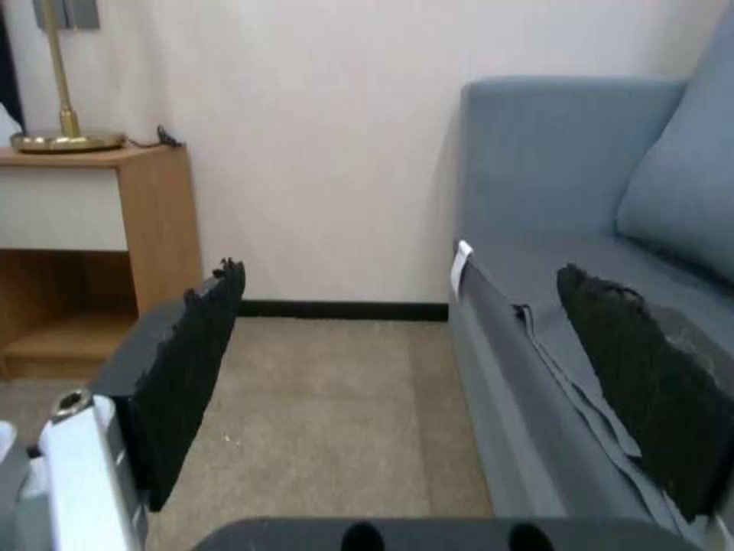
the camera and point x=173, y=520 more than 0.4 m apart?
yes
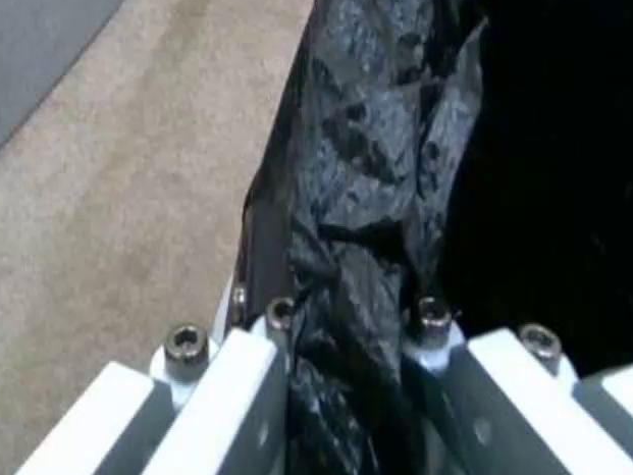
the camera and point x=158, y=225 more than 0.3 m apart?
yes
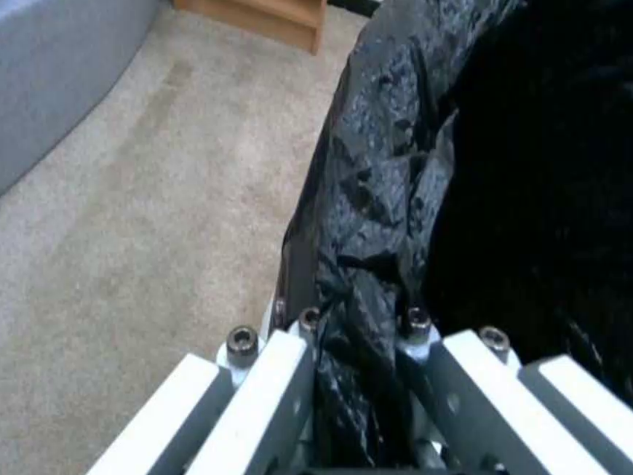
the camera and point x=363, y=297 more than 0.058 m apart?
yes
